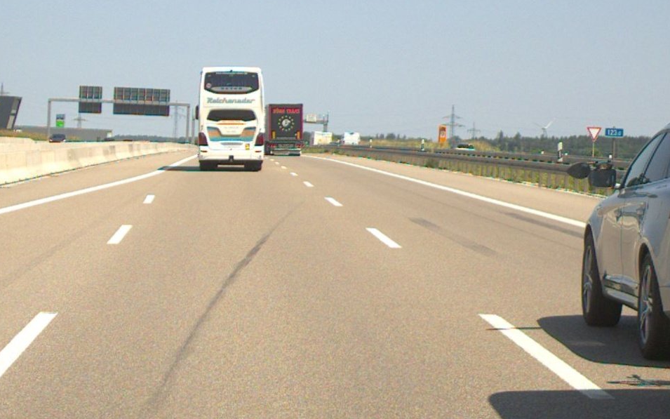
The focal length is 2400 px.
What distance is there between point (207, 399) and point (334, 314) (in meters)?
6.14

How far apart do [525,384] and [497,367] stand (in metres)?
1.04

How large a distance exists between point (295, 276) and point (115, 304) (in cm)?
454

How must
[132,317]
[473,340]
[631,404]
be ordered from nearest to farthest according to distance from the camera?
[631,404], [473,340], [132,317]

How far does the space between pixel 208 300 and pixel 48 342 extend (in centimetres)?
433

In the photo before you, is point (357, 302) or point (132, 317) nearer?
point (132, 317)

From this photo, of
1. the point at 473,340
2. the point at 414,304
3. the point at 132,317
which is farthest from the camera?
the point at 414,304

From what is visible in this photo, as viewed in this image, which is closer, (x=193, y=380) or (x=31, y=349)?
(x=193, y=380)

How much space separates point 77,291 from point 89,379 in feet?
24.7

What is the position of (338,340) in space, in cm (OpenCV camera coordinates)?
(2, 93, 1721)

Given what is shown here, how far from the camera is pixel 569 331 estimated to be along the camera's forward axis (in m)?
18.3

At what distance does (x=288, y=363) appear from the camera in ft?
50.9

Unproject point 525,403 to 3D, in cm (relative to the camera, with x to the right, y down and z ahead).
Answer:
(106, 107, 1344)

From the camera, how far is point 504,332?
18163 millimetres

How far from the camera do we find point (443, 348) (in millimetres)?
16644

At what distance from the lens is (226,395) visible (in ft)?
44.9

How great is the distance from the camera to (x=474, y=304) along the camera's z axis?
833 inches

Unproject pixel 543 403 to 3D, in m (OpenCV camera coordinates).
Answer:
(1.16, 1.07, 13.47)

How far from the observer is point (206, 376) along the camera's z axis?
14.7m

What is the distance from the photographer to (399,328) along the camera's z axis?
18333 millimetres

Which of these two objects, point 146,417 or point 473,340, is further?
point 473,340

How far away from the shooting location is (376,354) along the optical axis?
16.3 meters

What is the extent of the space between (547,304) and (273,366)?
235 inches
